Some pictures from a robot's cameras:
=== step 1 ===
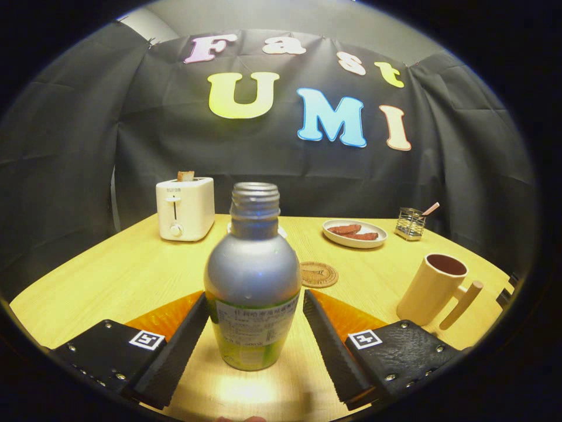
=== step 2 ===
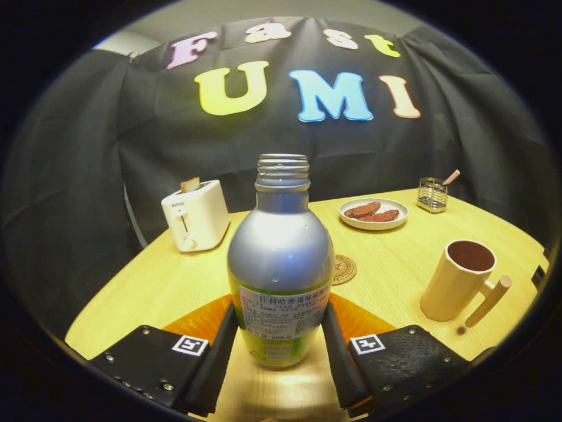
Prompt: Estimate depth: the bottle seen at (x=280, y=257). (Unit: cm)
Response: 8.4 cm

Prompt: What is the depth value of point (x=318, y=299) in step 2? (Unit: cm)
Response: 9.4 cm

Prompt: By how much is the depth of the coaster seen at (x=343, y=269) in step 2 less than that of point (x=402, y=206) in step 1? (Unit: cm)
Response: 58.8 cm

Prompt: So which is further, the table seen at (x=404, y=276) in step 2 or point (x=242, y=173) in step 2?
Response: Point (x=242, y=173) in step 2

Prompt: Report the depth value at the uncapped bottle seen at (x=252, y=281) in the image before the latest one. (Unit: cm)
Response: 9.0 cm

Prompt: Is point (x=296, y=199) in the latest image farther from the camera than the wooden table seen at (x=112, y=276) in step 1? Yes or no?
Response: No

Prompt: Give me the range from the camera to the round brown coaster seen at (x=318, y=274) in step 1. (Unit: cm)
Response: 32.1 cm

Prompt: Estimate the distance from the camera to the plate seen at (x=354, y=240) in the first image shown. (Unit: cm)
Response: 43.4 cm

